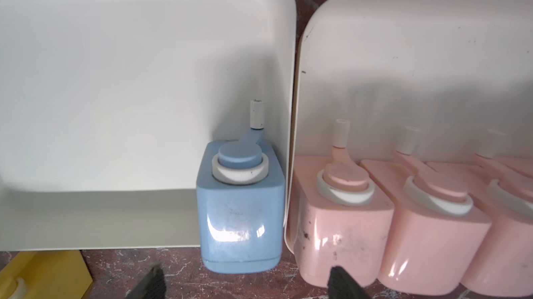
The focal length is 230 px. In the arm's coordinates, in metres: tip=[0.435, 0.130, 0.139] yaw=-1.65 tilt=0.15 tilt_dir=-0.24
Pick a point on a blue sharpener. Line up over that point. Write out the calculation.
Blue sharpener: pixel (240, 219)
Spot straight below the gripper: (245, 219)
Error right in the picture ≈ -0.003 m
Error up in the picture ≈ 0.000 m
Picture right, in the arm's axes = (cos(yaw), sin(yaw)) = (cos(-1.65), sin(-1.65)) = (-0.079, -0.997)
Picture up, in the arm's axes = (-sin(yaw), cos(yaw)) = (0.997, -0.079)
Move = error right * picture right + error up * picture up = -0.003 * (-0.079, -0.997) + 0.000 * (0.997, -0.079) = (0.000, 0.003) m
Goal = tip + move = (0.435, 0.130) + (0.000, 0.003) = (0.435, 0.133) m
Length of the move = sqrt(0.000^2 + 0.003^2) = 0.003 m
Already lined up (within 0.02 m)? 0.003 < 0.02, so yes
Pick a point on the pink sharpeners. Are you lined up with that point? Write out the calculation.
Pink sharpeners: pixel (340, 222)
Spot straight below the gripper: (245, 219)
Error right in the picture ≈ 0.056 m
Error up in the picture ≈ -0.004 m
Picture right, in the arm's axes = (cos(yaw), sin(yaw)) = (cos(-1.65), sin(-1.65)) = (-0.079, -0.997)
Picture up, in the arm's axes = (-sin(yaw), cos(yaw)) = (0.997, -0.079)
Move = error right * picture right + error up * picture up = 0.056 * (-0.079, -0.997) + (-0.004) * (0.997, -0.079) = (-0.008, -0.056) m
Goal = tip + move = (0.435, 0.130) + (-0.008, -0.056) = (0.427, 0.074) m
Length of the move = sqrt((-0.008)^2 + (-0.056)^2) = 0.057 m
Lined up (within 0.02 m)? 0.057 >= 0.02, so no
